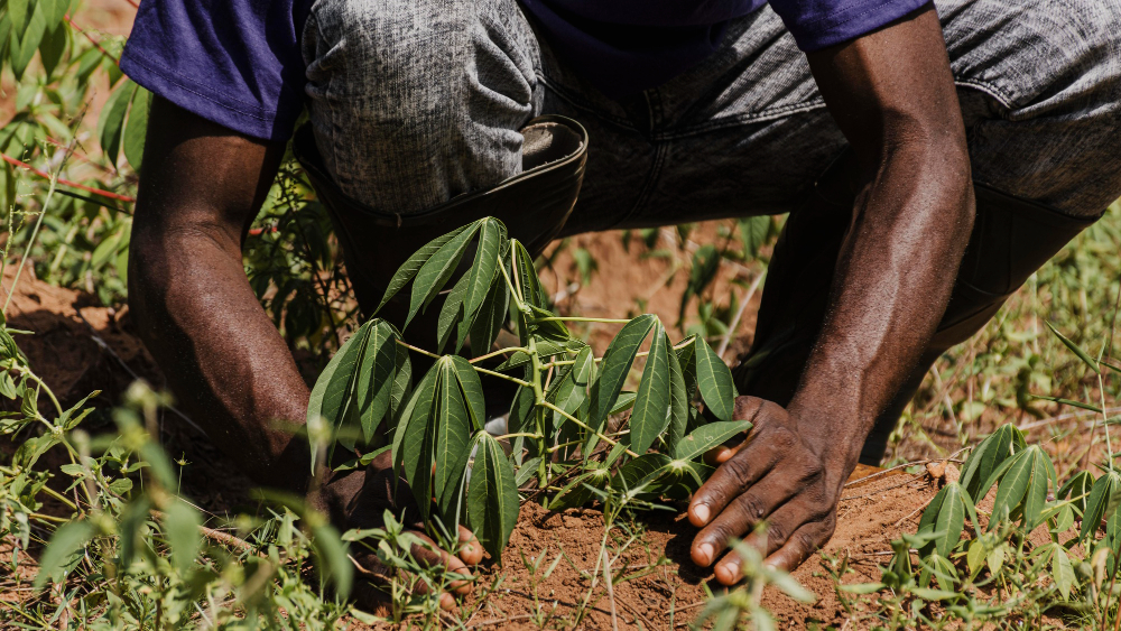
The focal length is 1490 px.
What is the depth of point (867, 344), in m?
1.308
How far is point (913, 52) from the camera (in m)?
1.358
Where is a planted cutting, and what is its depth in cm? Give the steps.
Location: (543, 399)
Edges: (327, 365), (748, 426)
Apparent size = √((748 - 327)² + (426 - 365)²) = 425 px
Physical size ≈ 35.0 cm
Distance = focal length × physical size / apparent size = 1490 × 35.0 / 425 = 122.7 cm
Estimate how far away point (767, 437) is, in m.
1.249
